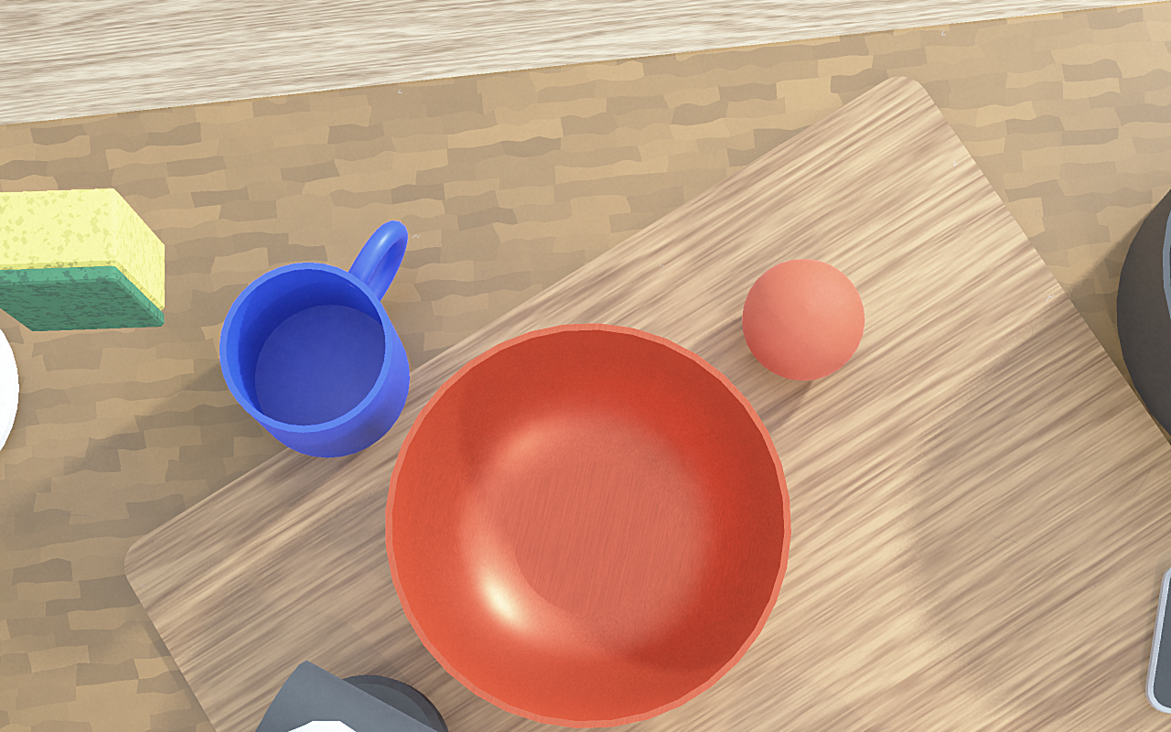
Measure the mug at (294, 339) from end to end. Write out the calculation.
Real size: about 7.9 cm
Edge pixels: (220, 340), (399, 338)
Size in the image = sqrt((399 - 220)^2 + (340 - 338)^2) = 179 px
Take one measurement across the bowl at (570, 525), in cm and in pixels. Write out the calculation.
Real size: about 17.7 cm
Edge pixels: (386, 532), (789, 518)
Size in the image = sqrt((789 - 386)^2 + (532 - 518)^2) = 403 px
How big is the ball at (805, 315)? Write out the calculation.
Real size: about 5.5 cm
Edge pixels: (760, 362), (845, 276)
Size in the image = sqrt((845 - 760)^2 + (362 - 276)^2) = 121 px
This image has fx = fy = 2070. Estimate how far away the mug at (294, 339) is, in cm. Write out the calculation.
Depth = focal length * real size / size in the image = 2070 * 7.9 / 179 = 91.4 cm
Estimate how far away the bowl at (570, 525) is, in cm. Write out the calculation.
Depth = focal length * real size / size in the image = 2070 * 17.7 / 403 = 90.9 cm
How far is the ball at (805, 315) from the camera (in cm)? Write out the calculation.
Depth = focal length * real size / size in the image = 2070 * 5.5 / 121 = 94.1 cm
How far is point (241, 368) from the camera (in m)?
0.950
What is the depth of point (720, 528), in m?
0.959
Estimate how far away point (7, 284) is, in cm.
78.3
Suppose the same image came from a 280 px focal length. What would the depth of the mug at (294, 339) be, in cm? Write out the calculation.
Depth = focal length * real size / size in the image = 280 * 7.9 / 179 = 12.4 cm
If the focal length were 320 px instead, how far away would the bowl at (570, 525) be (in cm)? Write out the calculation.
Depth = focal length * real size / size in the image = 320 * 17.7 / 403 = 14.1 cm
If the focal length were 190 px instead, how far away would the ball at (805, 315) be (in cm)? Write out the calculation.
Depth = focal length * real size / size in the image = 190 * 5.5 / 121 = 8.6 cm
